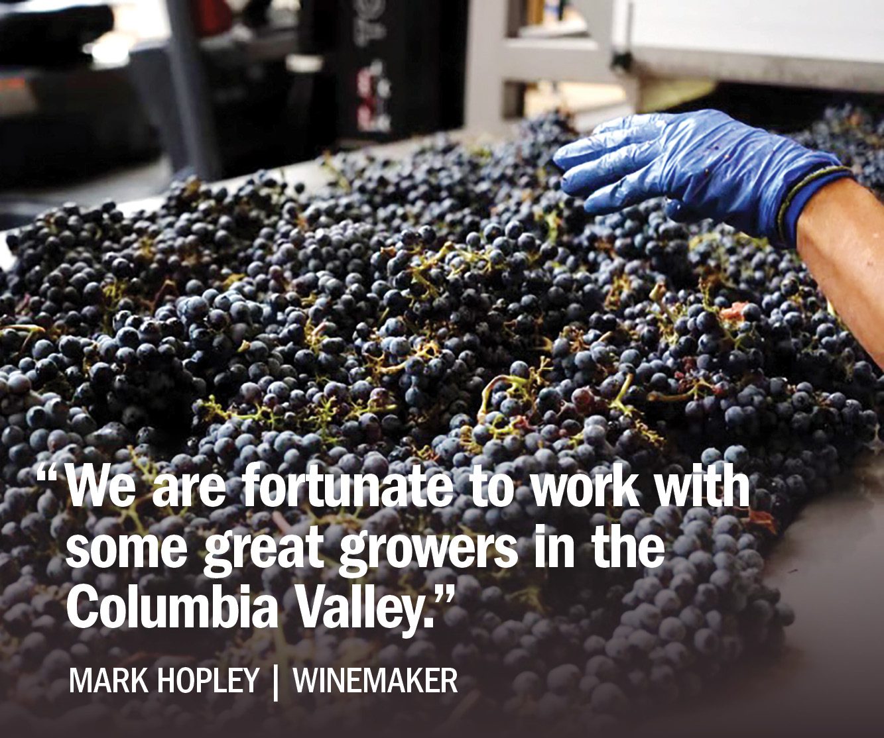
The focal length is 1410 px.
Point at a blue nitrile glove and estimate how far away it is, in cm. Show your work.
Position in the image: (699, 171)
Edges: (556, 156), (848, 174)
Span in the image = √((848 − 556)² + (174 − 156)²) = 293 px
Physical span ≈ 21.1 cm
Depth = focal length × physical span / span in the image = 1410 × 21.1 / 293 = 101.5 cm
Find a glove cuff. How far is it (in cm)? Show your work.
Position in the image: (802, 199)
Edges: (774, 244), (839, 164)
Span in the image = √((839 − 774)² + (244 − 164)²) = 103 px
Physical span ≈ 7.3 cm
Depth = focal length × physical span / span in the image = 1410 × 7.3 / 103 = 99.9 cm
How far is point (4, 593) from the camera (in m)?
0.80
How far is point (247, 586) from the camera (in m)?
0.81
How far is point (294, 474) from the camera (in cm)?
85.4
